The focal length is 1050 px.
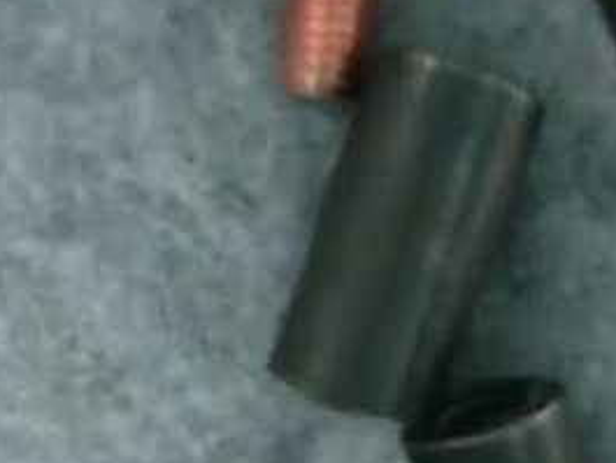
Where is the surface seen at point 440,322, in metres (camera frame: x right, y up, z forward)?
(0.012, -0.008, 0.097)

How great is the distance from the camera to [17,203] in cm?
10.4

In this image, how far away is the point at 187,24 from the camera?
0.335 ft

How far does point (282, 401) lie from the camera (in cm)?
10.6

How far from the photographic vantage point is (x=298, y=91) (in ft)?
0.329

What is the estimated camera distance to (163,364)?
10.5 cm

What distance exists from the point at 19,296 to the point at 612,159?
61 millimetres

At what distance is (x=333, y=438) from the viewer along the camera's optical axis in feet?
0.349

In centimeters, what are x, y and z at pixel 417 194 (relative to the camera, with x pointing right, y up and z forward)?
(1.0, 0.3, 9.3)

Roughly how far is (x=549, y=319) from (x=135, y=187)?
44 millimetres

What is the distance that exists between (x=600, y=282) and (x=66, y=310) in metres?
0.054

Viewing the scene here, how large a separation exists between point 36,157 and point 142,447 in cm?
3.0

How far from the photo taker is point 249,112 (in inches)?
4.05

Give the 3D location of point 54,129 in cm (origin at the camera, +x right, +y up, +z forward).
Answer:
(-2.4, 1.0, 10.4)

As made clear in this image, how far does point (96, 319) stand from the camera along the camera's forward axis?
105mm

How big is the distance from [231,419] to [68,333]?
18 millimetres

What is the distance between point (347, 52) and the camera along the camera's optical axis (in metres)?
0.099
